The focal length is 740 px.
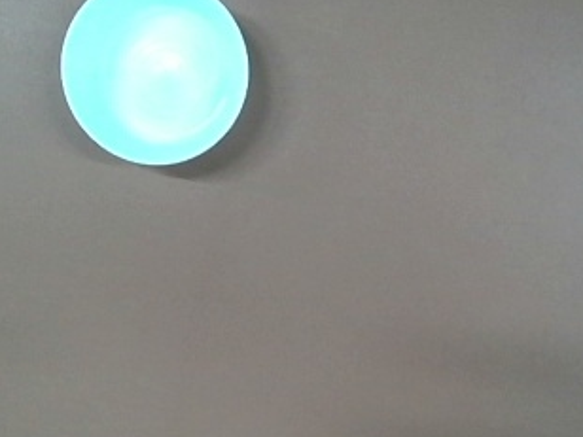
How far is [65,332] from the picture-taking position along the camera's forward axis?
53.5 cm

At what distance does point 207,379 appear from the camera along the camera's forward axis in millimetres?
536

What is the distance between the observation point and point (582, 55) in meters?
0.511

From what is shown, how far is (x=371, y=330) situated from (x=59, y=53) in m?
0.294

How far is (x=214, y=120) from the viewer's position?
19.75 inches

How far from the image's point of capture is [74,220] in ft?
1.732

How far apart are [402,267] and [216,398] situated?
0.549ft

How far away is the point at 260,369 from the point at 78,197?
0.592 ft

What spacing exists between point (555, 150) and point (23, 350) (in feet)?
1.349

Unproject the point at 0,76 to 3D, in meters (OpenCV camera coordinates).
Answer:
(-0.202, -0.098, 0.520)

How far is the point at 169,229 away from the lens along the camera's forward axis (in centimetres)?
52.7

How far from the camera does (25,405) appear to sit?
54.1 cm

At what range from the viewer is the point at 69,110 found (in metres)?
0.521

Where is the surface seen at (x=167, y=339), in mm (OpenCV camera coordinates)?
(-91, 89, 534)

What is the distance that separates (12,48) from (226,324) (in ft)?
0.801

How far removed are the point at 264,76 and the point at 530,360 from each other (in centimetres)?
28.2

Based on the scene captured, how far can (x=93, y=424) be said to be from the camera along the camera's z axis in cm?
54.1

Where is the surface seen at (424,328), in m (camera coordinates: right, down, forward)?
(0.098, 0.081, 0.530)
